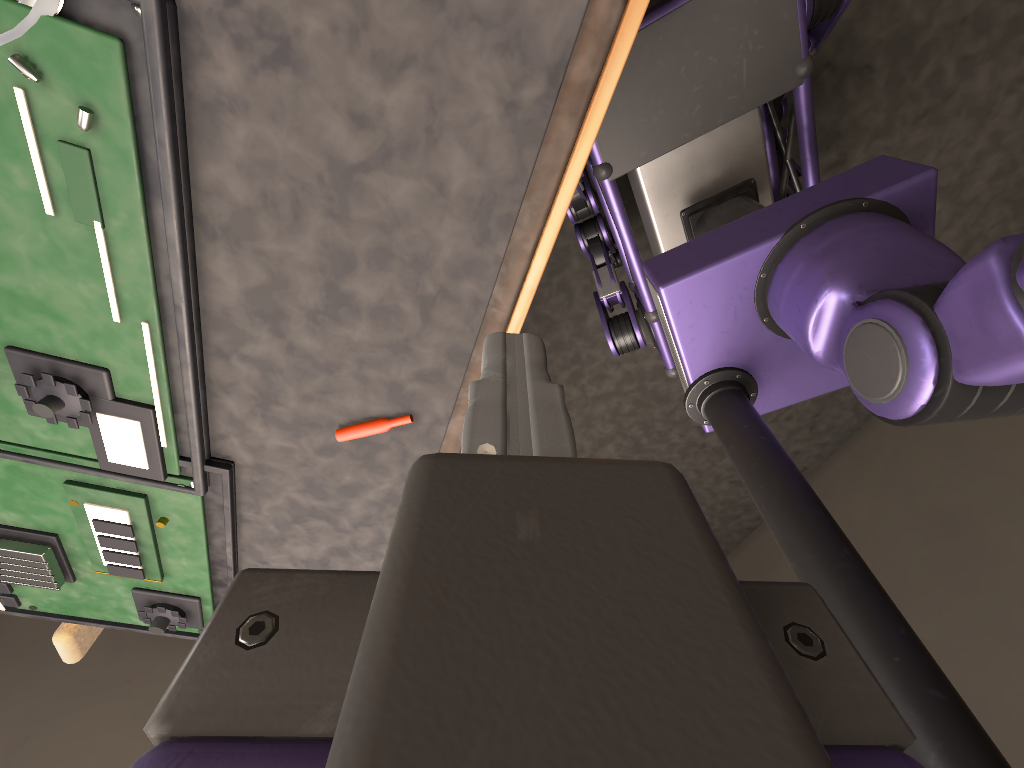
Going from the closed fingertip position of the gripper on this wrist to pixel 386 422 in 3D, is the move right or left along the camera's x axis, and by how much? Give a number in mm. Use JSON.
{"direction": "left", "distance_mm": 205}

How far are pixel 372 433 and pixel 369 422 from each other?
19 millimetres

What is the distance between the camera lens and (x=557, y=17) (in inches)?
17.49

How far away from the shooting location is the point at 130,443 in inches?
28.29

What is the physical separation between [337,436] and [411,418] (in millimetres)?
127

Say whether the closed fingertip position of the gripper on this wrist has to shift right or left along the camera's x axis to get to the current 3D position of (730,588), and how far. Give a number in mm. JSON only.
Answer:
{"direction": "right", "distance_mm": 18}

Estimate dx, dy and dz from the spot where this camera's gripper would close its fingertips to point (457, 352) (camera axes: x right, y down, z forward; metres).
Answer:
(-0.082, -0.036, 0.501)

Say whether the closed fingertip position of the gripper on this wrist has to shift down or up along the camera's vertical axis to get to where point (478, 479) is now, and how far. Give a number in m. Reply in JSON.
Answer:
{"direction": "down", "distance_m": 0.022}

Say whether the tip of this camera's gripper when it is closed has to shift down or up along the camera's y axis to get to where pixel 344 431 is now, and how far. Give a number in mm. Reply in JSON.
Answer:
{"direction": "down", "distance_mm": 90}

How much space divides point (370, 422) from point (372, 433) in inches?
0.72

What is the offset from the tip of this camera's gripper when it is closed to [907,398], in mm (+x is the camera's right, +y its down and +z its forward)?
(292, 22, 163)

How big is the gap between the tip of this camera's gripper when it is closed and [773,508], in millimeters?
369

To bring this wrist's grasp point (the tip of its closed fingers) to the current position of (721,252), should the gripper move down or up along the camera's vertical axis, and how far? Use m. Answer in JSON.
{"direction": "up", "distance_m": 0.130}

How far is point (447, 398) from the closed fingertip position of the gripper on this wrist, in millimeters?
563

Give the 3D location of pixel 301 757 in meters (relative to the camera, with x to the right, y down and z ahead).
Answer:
(-0.020, 0.036, 0.043)

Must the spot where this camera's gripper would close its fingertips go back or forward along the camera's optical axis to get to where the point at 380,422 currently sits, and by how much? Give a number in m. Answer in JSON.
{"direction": "forward", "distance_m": 0.562}

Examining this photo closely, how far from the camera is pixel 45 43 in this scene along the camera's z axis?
1.418 ft

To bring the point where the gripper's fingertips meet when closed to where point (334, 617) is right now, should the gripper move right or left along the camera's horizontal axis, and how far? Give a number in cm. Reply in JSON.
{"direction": "left", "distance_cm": 2.2}

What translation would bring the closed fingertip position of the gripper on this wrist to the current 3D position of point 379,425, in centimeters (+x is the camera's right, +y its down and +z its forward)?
(-21.6, 7.9, 56.1)

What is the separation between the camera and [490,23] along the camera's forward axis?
0.447 meters
